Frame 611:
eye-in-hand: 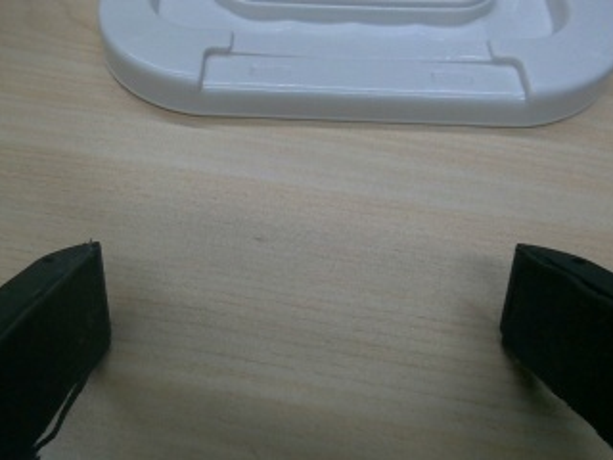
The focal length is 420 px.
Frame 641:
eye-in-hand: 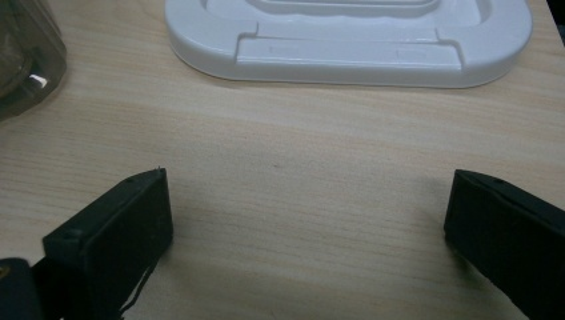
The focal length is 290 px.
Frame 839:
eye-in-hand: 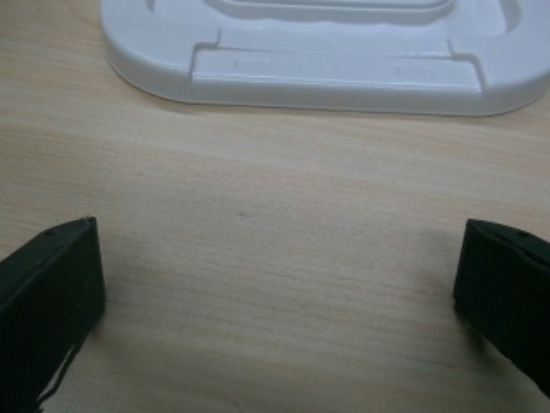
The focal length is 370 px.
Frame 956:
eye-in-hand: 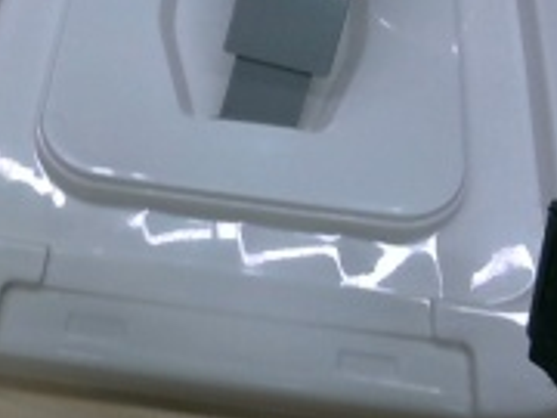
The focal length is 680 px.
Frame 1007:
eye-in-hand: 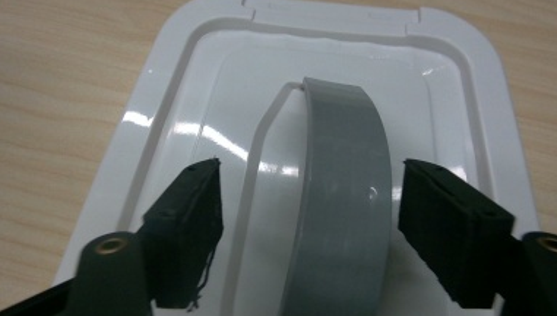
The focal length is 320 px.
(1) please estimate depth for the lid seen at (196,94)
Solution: 15.5 cm
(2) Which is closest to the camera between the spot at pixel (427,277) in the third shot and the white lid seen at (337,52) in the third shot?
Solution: The spot at pixel (427,277) in the third shot
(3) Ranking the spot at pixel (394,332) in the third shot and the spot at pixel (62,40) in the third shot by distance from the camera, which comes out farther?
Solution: The spot at pixel (62,40) in the third shot
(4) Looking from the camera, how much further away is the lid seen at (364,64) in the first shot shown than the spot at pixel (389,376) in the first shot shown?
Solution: 3.1 cm
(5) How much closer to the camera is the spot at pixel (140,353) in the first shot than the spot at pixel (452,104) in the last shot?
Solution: 6.0 cm
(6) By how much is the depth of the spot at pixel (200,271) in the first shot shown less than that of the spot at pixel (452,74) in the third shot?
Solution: 2.3 cm
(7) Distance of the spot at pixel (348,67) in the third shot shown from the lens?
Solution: 12.4 cm
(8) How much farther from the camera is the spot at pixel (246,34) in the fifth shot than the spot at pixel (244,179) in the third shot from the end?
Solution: 5.4 cm
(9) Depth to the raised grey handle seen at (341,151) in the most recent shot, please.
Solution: 9.5 cm
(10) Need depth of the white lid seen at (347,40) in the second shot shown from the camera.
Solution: 12.5 cm
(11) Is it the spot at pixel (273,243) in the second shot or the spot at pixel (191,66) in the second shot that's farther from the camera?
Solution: The spot at pixel (191,66) in the second shot
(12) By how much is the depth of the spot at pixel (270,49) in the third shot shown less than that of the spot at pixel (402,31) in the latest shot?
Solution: 3.3 cm
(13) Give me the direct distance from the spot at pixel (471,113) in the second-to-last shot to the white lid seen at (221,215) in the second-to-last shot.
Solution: 6.6 cm
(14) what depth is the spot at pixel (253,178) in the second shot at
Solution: 10.7 cm
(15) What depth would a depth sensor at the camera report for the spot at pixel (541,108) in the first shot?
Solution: 12.7 cm
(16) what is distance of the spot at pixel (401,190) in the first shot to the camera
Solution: 11.9 cm
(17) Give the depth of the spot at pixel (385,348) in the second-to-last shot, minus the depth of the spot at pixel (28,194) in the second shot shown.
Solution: 3.4 cm
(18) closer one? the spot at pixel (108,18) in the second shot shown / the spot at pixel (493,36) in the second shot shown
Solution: The spot at pixel (493,36) in the second shot shown
